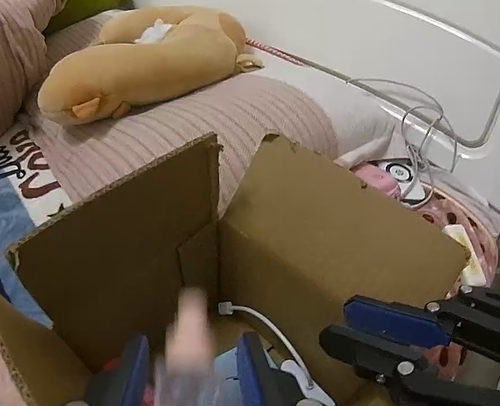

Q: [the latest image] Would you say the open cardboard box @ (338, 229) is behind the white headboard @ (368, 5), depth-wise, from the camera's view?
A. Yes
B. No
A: B.
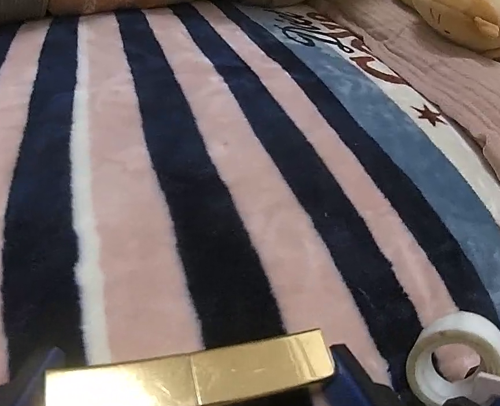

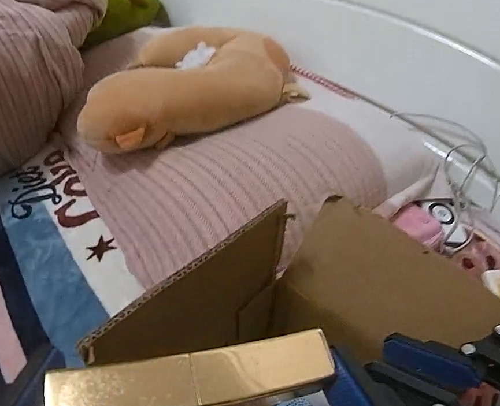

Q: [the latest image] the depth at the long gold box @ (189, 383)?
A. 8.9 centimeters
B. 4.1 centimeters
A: A.
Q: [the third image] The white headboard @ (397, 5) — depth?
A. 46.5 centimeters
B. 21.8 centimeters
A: A.
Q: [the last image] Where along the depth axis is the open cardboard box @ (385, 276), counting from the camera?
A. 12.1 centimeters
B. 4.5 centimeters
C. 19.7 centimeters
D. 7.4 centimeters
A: C.
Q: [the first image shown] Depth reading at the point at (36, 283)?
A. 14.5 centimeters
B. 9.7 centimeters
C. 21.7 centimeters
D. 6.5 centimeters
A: A.
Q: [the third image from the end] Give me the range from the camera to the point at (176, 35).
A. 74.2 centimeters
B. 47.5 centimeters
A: B.
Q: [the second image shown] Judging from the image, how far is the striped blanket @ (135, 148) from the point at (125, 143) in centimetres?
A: 0.7 centimeters
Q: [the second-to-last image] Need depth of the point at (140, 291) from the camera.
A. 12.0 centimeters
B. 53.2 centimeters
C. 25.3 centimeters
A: A.
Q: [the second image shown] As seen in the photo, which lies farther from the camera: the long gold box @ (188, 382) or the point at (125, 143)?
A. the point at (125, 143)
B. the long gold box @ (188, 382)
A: A.
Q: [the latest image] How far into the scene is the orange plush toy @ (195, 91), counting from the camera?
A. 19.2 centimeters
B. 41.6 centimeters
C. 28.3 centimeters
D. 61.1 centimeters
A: B.
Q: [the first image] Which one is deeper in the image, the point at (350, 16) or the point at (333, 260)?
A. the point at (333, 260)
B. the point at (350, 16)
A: B.
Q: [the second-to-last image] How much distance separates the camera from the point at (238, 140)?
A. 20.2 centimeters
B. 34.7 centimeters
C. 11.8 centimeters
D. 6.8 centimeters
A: A.
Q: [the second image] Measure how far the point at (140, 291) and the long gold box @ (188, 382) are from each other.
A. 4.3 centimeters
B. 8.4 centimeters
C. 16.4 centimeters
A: A.
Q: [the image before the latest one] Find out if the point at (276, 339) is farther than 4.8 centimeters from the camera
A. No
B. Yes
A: B.
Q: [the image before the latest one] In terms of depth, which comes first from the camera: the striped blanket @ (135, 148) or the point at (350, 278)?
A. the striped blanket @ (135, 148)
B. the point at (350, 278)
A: B.
